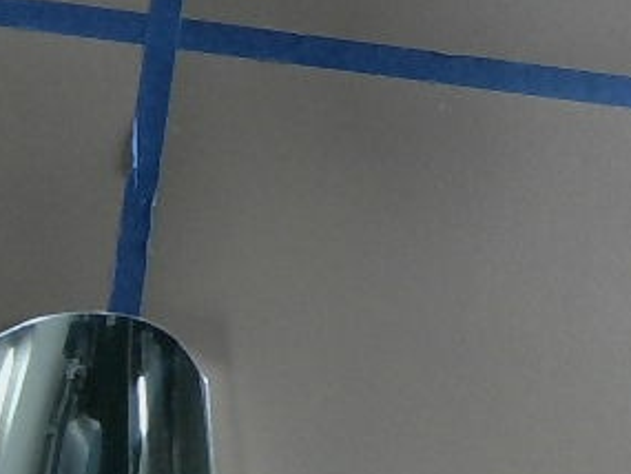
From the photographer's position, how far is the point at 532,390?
322 millimetres

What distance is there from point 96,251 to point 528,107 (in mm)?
143

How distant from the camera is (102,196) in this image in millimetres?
327

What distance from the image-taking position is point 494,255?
32.2 centimetres

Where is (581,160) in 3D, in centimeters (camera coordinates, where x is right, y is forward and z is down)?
(8.5, 32.1, -2.4)

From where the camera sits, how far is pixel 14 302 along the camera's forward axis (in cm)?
32.9

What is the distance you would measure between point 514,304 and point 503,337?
1.1 centimetres

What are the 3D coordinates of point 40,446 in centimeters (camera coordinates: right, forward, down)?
(-7.9, 30.9, 6.1)

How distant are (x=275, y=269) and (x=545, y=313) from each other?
87 mm

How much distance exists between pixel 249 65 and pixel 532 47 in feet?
0.297

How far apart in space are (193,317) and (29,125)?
7.9 centimetres

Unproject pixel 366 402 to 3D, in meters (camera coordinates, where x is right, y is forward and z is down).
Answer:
(0.016, 0.324, 0.052)

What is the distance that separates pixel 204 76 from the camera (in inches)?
12.83

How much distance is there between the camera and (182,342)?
32.7 centimetres

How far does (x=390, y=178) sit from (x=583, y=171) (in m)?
0.062

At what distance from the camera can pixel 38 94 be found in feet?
1.077

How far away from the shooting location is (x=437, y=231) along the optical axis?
1.059 ft

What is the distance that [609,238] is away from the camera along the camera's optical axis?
0.320 metres
